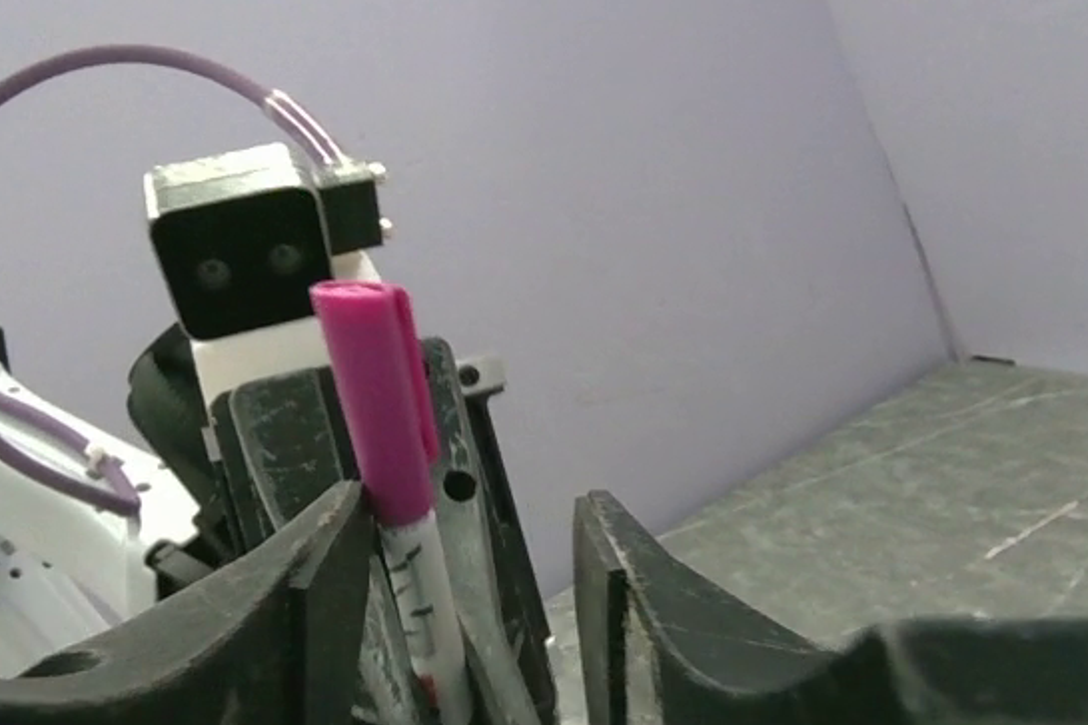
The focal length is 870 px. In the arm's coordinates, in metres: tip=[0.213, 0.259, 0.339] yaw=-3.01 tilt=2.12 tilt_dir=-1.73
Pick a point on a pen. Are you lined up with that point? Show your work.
Pen: at (360, 308)
Going straight down, the gripper lands at: (475, 508)
Gap right in the picture ~ 0.001 m
Gap up in the picture ~ -0.014 m (as if seen from straight overhead; perspective puts the point's pixel above the landing spot)
Picture right, in the arm's axes = (cos(yaw), sin(yaw)) = (cos(-3.01), sin(-3.01)) = (-0.991, -0.131)
Picture up, in the arm's axes = (-sin(yaw), cos(yaw)) = (0.131, -0.991)
Move = gap right * picture right + gap up * picture up = 0.001 * (-0.991, -0.131) + (-0.014) * (0.131, -0.991) = (-0.003, 0.014) m
New position = tip + move = (0.213, 0.259) + (-0.003, 0.014) = (0.210, 0.273) m
Distance to move = sqrt((-0.003)**2 + 0.014**2) = 0.014 m
Lined up (within 0.02 m)? 0.014 < 0.02, so yes
